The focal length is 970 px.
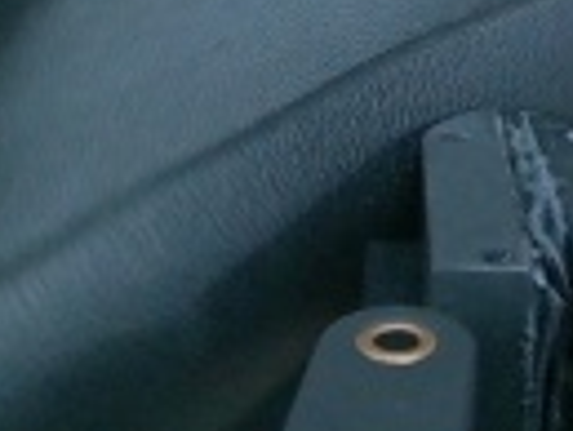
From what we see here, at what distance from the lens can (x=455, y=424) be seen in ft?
0.21

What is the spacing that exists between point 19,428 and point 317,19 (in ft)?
0.25

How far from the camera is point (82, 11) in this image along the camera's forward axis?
138 mm

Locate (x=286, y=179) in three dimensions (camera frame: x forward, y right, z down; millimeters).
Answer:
(100, 0, -4)

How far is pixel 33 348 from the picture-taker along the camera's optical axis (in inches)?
3.78

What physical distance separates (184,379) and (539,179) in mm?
40

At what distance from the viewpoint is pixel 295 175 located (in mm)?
100

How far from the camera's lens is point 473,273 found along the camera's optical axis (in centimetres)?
7.5

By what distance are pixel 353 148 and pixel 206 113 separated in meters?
0.04

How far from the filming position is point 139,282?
97 millimetres

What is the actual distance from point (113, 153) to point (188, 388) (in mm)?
42

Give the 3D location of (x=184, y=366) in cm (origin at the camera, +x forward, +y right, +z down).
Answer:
(9.7, -1.0, 1.5)

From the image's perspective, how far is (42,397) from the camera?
0.10 metres

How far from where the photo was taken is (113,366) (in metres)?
0.10

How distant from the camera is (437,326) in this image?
7.3 centimetres

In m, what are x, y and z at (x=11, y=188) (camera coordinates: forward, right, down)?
(0.124, -0.033, -0.003)

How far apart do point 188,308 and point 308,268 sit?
0.042 feet
